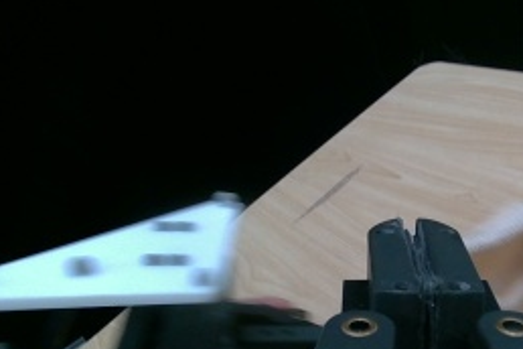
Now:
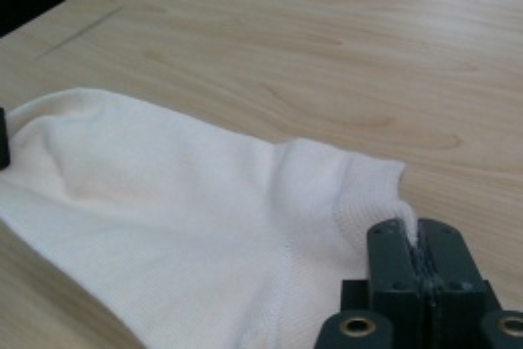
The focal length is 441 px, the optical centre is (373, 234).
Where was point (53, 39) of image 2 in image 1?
[305, 200]
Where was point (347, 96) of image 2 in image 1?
out of view
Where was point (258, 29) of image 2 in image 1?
[495, 210]
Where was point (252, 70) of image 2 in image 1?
[498, 263]
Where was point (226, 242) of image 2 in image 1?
out of view
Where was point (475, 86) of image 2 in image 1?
out of view
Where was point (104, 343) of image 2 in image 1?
out of view
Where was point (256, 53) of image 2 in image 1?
[498, 242]
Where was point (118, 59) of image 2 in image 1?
[365, 231]
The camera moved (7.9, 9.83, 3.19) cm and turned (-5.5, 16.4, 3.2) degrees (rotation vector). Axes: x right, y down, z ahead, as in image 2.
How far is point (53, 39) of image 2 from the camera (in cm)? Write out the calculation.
Same point in image 1: (305, 200)
Lens distortion: small
With the camera's turn undone = (305, 200) rotated by (5.5, -16.4, -3.2) degrees = (161, 160)
Parallax in y = 160 − 39 = 121 px
Pixels from centre = 160 − 234 = -74 px
Depth = (focal length × move down − pixels from centre × move ahead) / parallax = (441 × 9.83 − (-74) × 3.19) / 121 = (4335.03 − (-236.06)) / 121 = 4571.09 / 121 = 37.8 cm
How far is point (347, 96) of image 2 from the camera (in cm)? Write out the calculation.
Same point in image 1: out of view, so can't triangulate
Depth by eye ≈ 26.3 cm
